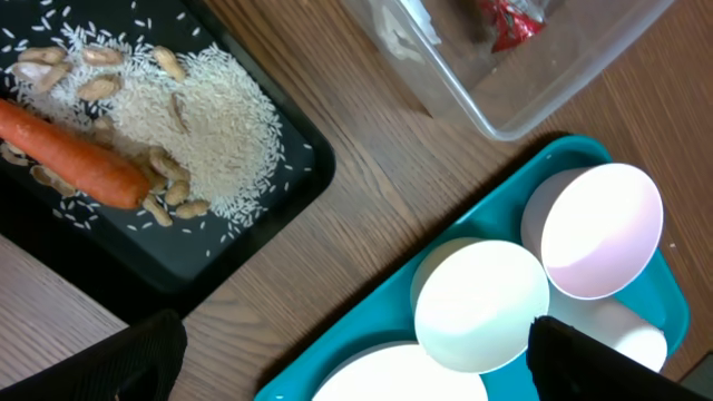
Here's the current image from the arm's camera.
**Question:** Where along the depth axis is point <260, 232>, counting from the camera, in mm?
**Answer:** That's 282 millimetres.

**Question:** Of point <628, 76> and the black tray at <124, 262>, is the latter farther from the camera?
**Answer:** No

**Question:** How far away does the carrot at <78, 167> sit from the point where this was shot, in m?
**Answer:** 0.223 metres.

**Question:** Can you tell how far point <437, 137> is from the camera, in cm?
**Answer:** Its depth is about 30.6 centimetres.

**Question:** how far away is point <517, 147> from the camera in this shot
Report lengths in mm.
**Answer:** Somewhere near 324 millimetres.

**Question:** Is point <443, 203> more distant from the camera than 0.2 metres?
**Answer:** Yes

